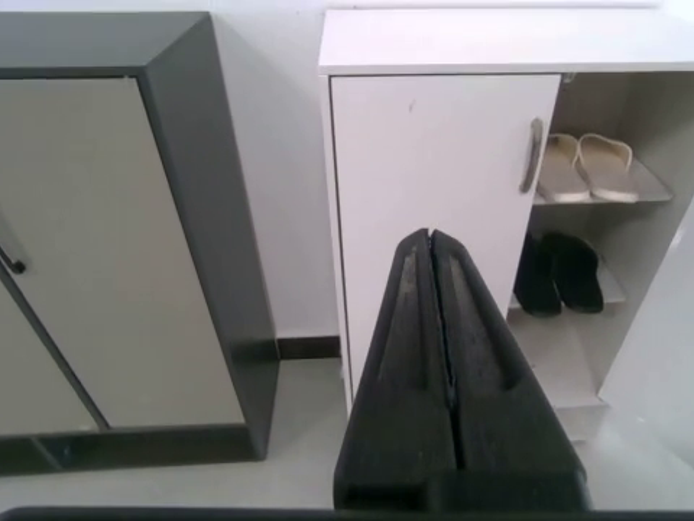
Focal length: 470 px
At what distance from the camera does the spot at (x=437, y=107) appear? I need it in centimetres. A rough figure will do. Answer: Roughly 48 cm.
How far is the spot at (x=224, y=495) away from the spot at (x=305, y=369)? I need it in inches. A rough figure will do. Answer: Roughly 11 in.
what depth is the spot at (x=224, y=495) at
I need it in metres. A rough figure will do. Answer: Roughly 0.88 m.
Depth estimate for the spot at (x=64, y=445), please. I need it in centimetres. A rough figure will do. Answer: Roughly 91 cm.
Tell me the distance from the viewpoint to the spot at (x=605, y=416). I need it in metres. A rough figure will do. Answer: Roughly 0.85 m.
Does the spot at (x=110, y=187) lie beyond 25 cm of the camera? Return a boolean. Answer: True
